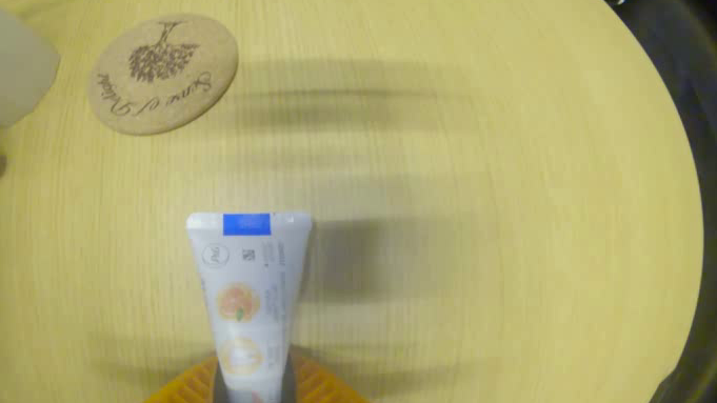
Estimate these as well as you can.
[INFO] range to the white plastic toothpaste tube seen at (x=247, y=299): 100 mm
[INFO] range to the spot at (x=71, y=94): 139 mm
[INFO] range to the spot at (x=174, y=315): 129 mm
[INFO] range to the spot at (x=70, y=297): 118 mm
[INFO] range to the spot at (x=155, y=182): 140 mm
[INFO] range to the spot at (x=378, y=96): 170 mm
